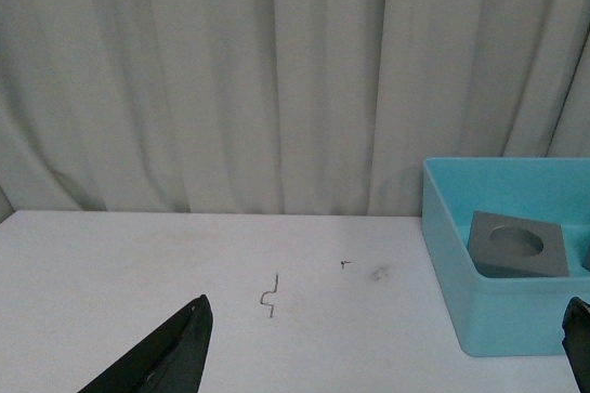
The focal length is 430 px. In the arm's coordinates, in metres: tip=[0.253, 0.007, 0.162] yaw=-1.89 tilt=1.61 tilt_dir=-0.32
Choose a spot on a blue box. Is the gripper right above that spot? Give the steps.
Blue box: at (505, 317)
Going straight down, the gripper lands: below the image
Gap right in the image ≈ 0.142 m
Gap up in the image ≈ 0.211 m
Image right, in the arm's axes = (cos(yaw), sin(yaw)) = (cos(-1.89), sin(-1.89)) = (-0.314, -0.949)
Image up, in the arm's axes = (-sin(yaw), cos(yaw)) = (0.949, -0.314)
Move = gap right × image right + gap up × image up = 0.142 × (-0.314, -0.949) + 0.211 × (0.949, -0.314) = (0.156, -0.201) m
Goal = tip + move = (0.253, 0.007) + (0.156, -0.201) = (0.409, -0.194) m
Distance to move = √(0.156² + (-0.201)²) = 0.254 m
Lined up (within 0.02 m)? 0.254 ≥ 0.02, so no
